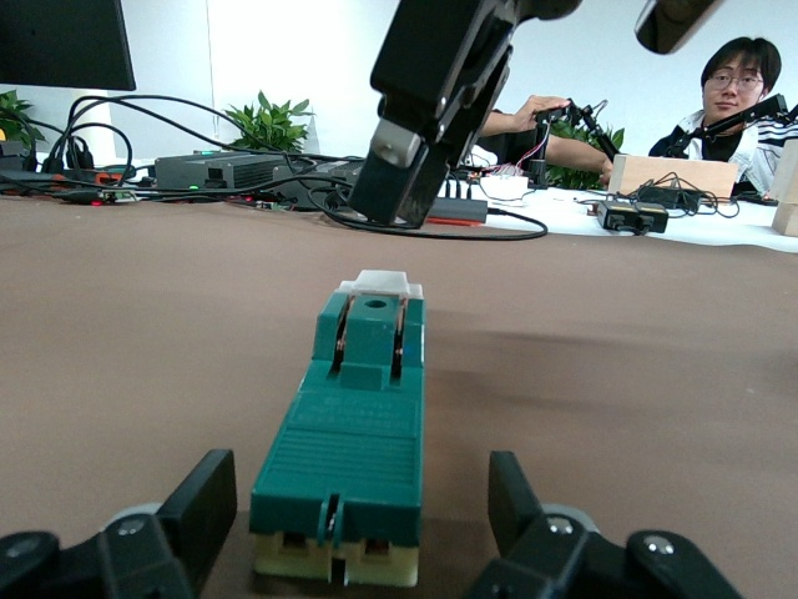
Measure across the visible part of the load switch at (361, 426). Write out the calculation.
True span ≈ 4.3 cm
Endpoints: (280, 424), (422, 429)
Apparent span = √((422 - 280)² + (429 - 424)²) = 142 px
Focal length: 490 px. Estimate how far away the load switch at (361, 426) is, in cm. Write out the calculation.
Distance = focal length · true span / apparent span = 490 · 4.3 / 142 = 14.8 cm
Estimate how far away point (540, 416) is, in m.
0.216
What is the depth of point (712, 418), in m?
0.221
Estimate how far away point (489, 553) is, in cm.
14.3
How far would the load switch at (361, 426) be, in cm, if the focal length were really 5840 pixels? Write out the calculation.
Distance = focal length · true span / apparent span = 5840 · 4.3 / 142 = 176.8 cm
